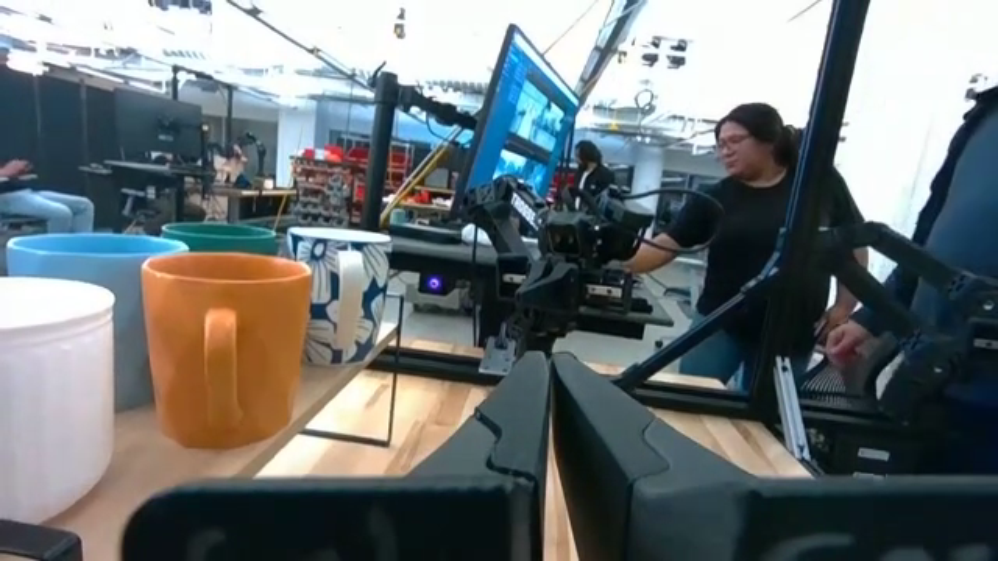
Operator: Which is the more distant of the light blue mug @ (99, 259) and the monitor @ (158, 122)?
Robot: monitor
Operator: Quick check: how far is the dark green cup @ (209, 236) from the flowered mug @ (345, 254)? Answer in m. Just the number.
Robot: 0.102
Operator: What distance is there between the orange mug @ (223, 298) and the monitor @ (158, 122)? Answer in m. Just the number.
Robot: 4.410
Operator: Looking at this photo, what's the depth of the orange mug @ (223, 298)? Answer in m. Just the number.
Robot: 0.249
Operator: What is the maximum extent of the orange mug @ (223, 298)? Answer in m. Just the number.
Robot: 0.115
